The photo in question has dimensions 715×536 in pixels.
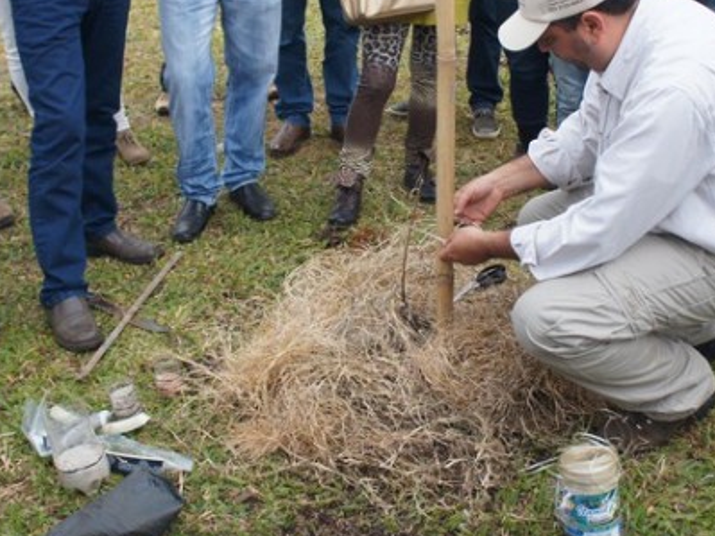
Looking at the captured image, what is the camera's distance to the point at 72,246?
143 inches

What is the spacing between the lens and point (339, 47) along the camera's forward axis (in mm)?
4981

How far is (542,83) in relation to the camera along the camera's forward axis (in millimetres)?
4413

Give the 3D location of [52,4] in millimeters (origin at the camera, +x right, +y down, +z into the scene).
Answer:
(-1068, -928, 3417)

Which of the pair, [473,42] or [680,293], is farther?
[473,42]

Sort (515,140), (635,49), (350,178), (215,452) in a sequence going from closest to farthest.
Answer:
(635,49)
(215,452)
(350,178)
(515,140)

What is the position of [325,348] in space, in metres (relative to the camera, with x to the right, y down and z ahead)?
(-0.10, 0.27, 3.23)

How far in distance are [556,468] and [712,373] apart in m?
0.59

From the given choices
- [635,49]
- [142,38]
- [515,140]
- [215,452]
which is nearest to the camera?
[635,49]

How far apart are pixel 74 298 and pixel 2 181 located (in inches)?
64.0

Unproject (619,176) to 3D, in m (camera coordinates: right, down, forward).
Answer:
(0.70, -0.24, 2.52)

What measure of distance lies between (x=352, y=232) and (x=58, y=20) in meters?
1.51

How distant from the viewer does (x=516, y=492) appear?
281 cm

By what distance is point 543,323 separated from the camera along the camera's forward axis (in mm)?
2693

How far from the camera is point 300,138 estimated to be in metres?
5.21

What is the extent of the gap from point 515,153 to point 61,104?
2.34 m

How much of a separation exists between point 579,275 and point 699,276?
0.34 meters

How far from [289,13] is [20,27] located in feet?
5.59

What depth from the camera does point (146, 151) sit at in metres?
5.15

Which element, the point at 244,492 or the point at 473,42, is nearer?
the point at 244,492

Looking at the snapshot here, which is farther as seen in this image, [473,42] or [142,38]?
[142,38]

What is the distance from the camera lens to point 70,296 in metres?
3.63

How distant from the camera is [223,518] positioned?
2.81 meters
